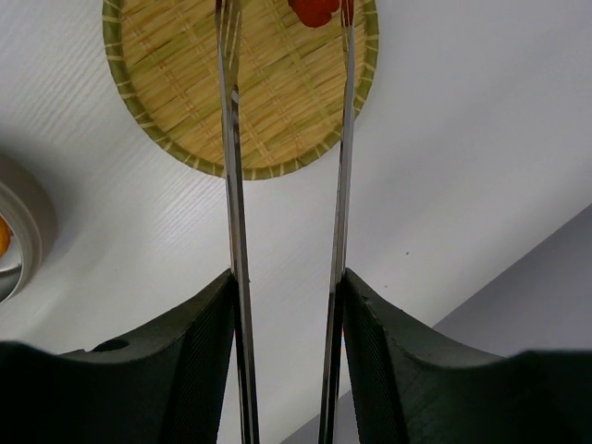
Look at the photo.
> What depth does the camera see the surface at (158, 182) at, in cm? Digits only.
28.3
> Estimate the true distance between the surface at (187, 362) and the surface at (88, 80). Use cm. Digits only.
23.8
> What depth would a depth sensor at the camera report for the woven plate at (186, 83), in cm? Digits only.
24.6
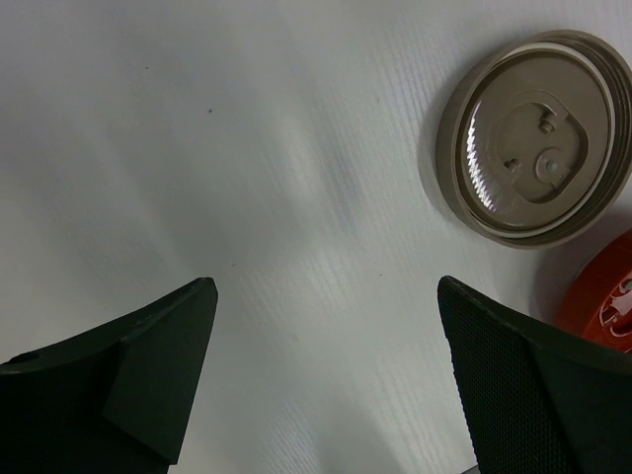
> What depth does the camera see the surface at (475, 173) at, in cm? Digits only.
21.3
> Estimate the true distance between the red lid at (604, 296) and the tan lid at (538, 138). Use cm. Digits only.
9.4
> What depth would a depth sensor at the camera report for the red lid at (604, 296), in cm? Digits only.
20.9
